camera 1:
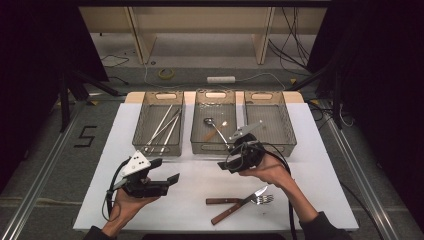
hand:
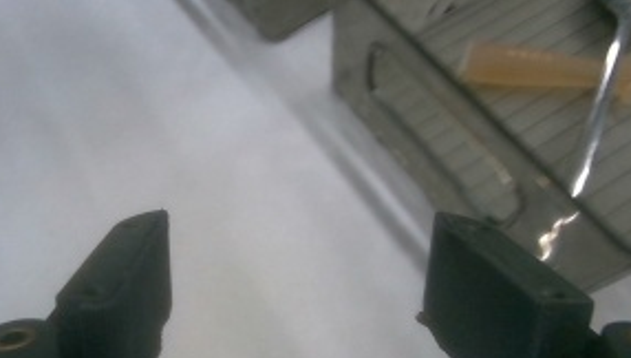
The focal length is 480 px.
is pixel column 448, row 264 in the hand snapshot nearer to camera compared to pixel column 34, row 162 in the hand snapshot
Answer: Yep
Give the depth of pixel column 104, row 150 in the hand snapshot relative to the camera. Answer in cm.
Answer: 24.4 cm
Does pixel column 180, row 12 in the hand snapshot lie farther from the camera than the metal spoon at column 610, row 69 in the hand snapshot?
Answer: Yep
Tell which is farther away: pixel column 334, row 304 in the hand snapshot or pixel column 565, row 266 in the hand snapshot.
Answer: Pixel column 334, row 304 in the hand snapshot
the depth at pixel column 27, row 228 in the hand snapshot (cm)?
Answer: 22.3 cm
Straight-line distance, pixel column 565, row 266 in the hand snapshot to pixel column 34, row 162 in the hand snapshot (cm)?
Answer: 24.5 cm
